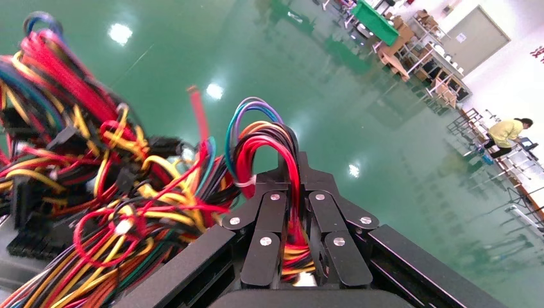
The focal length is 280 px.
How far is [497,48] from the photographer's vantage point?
511.0 centimetres

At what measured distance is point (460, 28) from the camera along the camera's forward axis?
5.25 metres

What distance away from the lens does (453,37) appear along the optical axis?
533.6cm

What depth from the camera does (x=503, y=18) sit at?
4.95 m

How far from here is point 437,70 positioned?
534.6 cm

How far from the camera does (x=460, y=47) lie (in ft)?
17.56

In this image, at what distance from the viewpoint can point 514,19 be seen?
4.88 metres
